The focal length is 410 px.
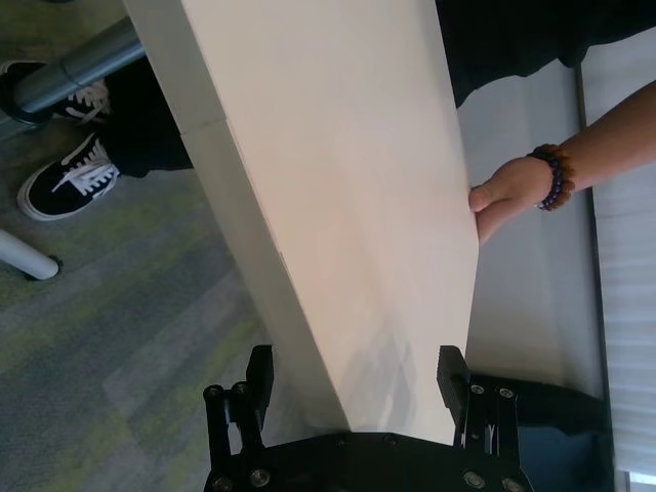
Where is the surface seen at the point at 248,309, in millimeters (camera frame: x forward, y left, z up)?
(1283, 252, -192)

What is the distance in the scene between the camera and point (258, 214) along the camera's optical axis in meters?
0.110

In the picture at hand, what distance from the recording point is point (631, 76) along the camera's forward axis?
3.295ft

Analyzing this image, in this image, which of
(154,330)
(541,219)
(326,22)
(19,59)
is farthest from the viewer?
(541,219)

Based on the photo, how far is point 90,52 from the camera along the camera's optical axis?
32.0 centimetres

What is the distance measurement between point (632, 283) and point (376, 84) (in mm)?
1378

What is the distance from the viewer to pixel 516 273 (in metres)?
1.367

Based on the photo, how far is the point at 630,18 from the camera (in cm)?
49.9

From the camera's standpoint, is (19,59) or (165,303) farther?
(165,303)

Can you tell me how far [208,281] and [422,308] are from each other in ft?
3.330

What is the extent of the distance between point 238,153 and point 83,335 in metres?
0.885

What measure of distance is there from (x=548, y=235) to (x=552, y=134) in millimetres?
314

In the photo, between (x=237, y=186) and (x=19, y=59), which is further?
(x=19, y=59)

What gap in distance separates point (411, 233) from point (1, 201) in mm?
816

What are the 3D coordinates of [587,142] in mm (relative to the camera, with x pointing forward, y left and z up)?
(443, -288, 117)

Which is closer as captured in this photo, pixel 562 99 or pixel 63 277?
pixel 63 277

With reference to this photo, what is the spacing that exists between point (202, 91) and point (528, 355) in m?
1.641

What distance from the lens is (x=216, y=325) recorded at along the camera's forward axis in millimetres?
1154

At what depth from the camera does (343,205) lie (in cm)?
14.6

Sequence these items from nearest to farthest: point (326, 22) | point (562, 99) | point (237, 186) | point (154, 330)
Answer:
1. point (237, 186)
2. point (326, 22)
3. point (154, 330)
4. point (562, 99)

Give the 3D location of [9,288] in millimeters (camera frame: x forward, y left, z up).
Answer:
(717, 570, -72)

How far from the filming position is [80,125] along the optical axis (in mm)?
852

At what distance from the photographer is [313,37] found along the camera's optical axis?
5.76 inches
